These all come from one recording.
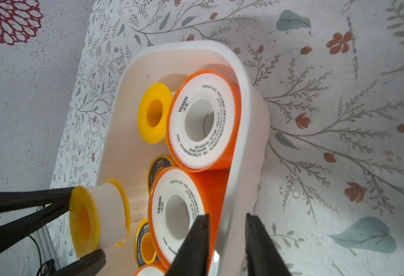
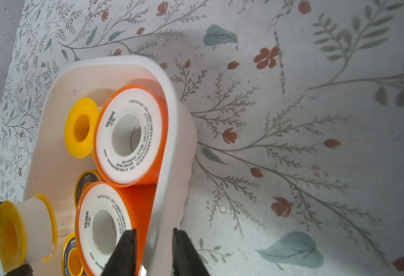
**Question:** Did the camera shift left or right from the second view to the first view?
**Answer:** left

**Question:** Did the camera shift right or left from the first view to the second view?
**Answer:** right

